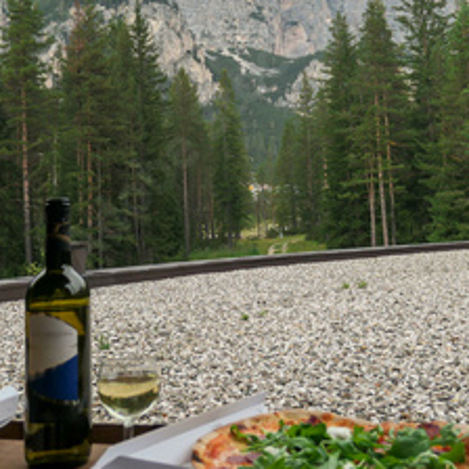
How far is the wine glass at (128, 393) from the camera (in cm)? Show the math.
Endpoints: (127, 356), (127, 439)
Real size: about 17.4 cm
Size in the image = 439 - 356 = 83 px
Focal length: about 570 px
Depth = focal length * real size / size in the image = 570 * 17.4 / 83 = 119.5 cm
